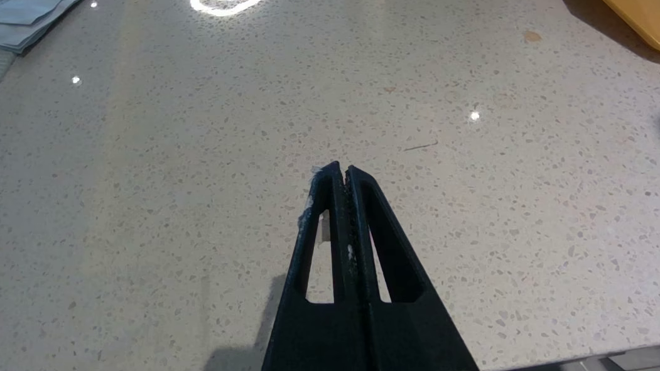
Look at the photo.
I need to know: is the surface at x=308, y=16 nearer the camera than the surface at x=2, y=246 is? (Y/N)
N
How far from the camera would you say the surface at x=95, y=351 is, in inches?
roughly 8.8 inches
Along the viewing direction, how far away is the surface at x=36, y=138, in inches?
roughly 12.0 inches
For this image, determine the depth of the surface at x=506, y=193. (in inches)
roughly 10.8 inches
How far does the camera sit from the surface at x=576, y=143, in inches?
roughly 11.6 inches
Please determine how far apart the surface at x=2, y=246 and the surface at x=98, y=225 are. (in inches)
roughly 2.6 inches
Please report the distance between the lens and the surface at x=98, y=225. (in inches)
roughly 10.5 inches
